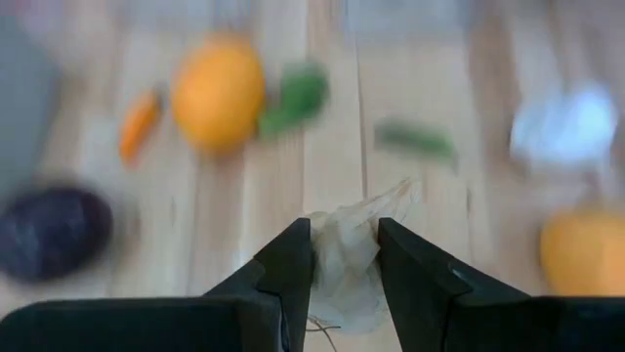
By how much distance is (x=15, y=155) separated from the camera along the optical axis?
21.9 centimetres

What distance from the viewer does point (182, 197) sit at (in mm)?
231

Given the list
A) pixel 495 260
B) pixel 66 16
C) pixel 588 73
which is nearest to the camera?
pixel 495 260

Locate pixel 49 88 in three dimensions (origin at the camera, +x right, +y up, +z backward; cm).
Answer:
(-21.0, 7.1, -24.6)

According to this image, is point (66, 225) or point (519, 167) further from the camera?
point (519, 167)

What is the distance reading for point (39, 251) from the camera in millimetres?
172

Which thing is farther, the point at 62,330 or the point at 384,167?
the point at 384,167

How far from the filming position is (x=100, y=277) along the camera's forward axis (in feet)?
0.705

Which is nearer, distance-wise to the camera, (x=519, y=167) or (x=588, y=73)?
(x=519, y=167)

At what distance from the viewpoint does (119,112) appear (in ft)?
0.823

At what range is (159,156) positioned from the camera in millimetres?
240

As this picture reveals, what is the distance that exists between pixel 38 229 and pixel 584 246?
30.6 cm

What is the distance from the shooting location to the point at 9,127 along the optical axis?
0.213 meters

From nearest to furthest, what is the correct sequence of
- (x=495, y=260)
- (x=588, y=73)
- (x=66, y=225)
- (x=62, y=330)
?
(x=62, y=330)
(x=66, y=225)
(x=495, y=260)
(x=588, y=73)

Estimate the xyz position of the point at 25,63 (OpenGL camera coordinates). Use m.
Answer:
(-0.209, 0.084, -0.226)

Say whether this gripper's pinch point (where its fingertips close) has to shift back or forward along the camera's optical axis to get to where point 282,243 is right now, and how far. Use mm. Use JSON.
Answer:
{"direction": "back", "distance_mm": 26}

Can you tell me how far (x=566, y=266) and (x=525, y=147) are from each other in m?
0.081

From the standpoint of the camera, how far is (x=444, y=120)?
24.7 centimetres

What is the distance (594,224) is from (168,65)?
0.319m

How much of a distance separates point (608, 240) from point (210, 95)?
0.245m

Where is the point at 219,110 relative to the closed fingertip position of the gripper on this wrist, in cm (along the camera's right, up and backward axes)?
(-7.1, 6.2, -9.1)

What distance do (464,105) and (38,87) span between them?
32.8cm

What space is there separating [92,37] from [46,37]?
0.129 feet

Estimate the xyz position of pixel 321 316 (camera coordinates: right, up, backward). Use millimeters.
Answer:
(2, -42, -96)

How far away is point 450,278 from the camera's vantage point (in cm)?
6.5

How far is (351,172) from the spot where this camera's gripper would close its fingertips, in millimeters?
129

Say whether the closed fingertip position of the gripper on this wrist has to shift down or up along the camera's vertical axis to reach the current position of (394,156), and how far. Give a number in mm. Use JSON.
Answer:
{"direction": "up", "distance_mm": 36}
